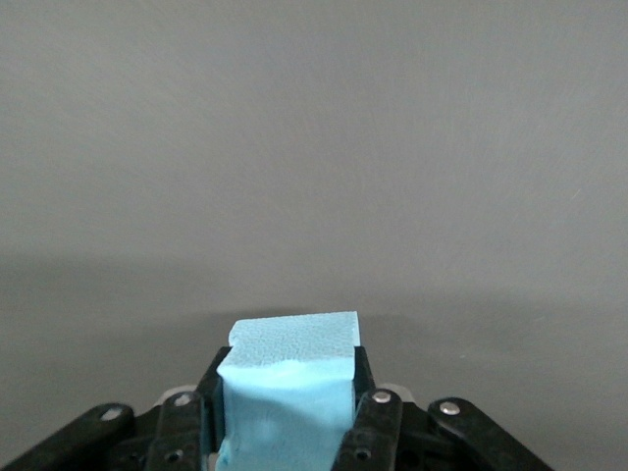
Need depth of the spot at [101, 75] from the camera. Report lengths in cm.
The depth is 22.0cm.
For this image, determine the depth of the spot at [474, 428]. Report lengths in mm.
I'd say 100mm.
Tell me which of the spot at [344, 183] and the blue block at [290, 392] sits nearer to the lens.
It's the blue block at [290, 392].
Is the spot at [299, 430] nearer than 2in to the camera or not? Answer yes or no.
no
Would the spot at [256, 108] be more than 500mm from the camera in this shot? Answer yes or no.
no
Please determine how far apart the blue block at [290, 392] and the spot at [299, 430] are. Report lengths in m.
Looks like 0.015m.
